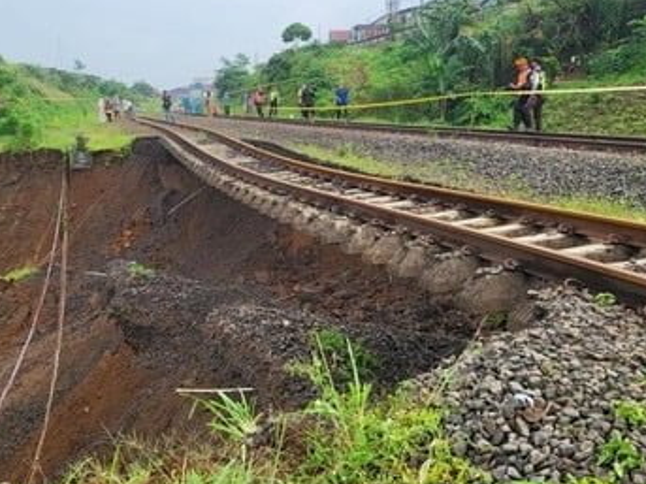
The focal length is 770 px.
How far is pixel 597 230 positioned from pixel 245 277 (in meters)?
3.79

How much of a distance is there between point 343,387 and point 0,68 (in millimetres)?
54567

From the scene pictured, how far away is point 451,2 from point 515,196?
1977 cm

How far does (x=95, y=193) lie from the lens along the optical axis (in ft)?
52.6

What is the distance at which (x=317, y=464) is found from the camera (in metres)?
3.47

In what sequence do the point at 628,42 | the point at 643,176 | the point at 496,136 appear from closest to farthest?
the point at 643,176 → the point at 496,136 → the point at 628,42

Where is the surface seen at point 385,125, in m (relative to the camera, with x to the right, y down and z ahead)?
(1.56, -2.97, 19.59)

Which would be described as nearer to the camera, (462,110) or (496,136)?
(496,136)

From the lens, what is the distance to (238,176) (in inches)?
464

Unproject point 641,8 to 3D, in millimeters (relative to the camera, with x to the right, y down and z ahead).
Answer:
(8967, -6617, 22274)

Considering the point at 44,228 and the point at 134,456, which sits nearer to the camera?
the point at 134,456

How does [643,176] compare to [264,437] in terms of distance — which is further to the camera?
[643,176]

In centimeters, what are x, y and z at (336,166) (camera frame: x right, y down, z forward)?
(20, -118, 1205)

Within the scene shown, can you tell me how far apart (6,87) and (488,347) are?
46492 mm

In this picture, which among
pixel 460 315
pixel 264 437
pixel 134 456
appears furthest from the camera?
pixel 460 315

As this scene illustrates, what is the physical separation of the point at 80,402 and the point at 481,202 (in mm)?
4138

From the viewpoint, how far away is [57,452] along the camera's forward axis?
596cm

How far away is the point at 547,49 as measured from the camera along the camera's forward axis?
2345 centimetres

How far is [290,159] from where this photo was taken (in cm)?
1323

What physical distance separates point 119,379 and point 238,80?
174 feet

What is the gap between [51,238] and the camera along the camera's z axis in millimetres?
15063

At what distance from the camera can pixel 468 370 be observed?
3963mm

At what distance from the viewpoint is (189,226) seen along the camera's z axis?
38.9 feet
